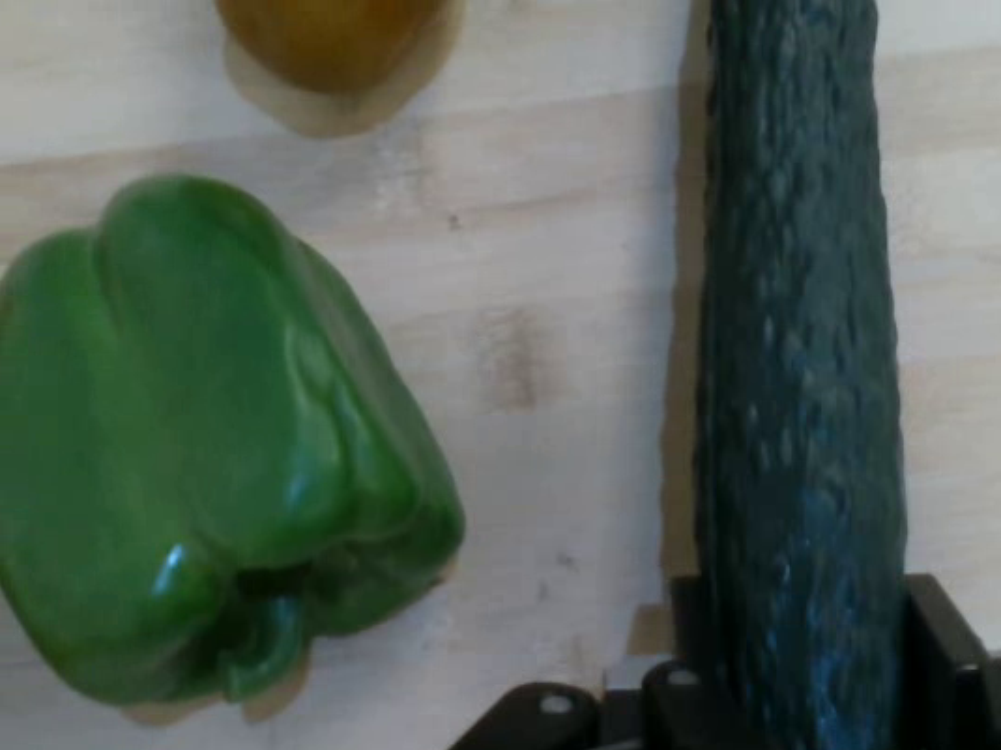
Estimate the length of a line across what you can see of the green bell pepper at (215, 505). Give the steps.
True size: about 8.3 cm
Edge pixels: (55, 234), (304, 656)
Size in pixels = sqrt((304 - 55)^2 + (656 - 234)^2) = 490 px
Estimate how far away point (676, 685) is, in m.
0.132
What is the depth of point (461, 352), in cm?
24.2
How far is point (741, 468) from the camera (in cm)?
16.6
